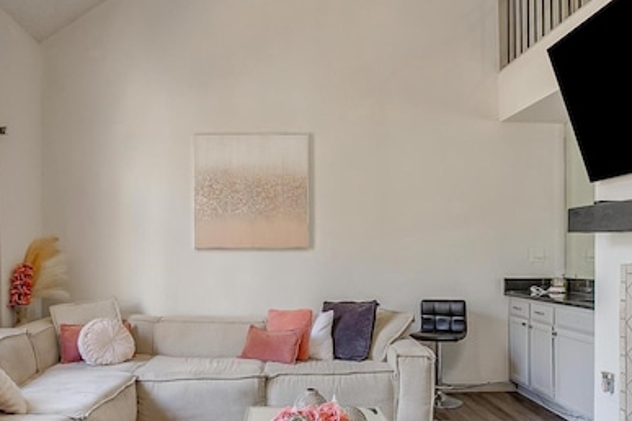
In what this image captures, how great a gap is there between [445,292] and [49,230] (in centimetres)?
339

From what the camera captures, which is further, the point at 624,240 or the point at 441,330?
the point at 441,330

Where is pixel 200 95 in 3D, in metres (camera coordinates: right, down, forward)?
(-0.99, -0.97, 4.46)

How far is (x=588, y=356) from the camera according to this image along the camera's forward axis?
11.3ft

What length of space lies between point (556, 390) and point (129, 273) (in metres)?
3.37

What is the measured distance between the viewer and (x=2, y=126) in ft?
12.4

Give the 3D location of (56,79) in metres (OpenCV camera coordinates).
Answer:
(-2.22, -1.12, 4.40)

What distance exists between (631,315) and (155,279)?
10.9 feet

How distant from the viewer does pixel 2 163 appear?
3.76 meters

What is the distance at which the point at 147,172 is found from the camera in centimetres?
439

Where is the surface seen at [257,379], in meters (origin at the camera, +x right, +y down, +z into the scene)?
(-0.39, 1.10, 3.34)

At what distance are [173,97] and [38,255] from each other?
1715mm

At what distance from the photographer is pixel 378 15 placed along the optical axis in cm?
465

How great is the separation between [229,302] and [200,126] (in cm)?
151

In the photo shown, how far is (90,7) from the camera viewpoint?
4423 millimetres

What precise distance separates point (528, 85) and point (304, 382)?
2727mm

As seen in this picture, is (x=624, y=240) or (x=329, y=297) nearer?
(x=624, y=240)

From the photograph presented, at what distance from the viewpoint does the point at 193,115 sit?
4446mm

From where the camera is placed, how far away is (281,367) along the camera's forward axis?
3.51 metres

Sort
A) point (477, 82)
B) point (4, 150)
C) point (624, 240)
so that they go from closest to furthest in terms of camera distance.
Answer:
1. point (624, 240)
2. point (4, 150)
3. point (477, 82)

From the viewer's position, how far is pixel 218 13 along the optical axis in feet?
14.8

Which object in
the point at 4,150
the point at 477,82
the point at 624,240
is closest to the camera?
the point at 624,240

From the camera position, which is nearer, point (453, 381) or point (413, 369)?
point (413, 369)
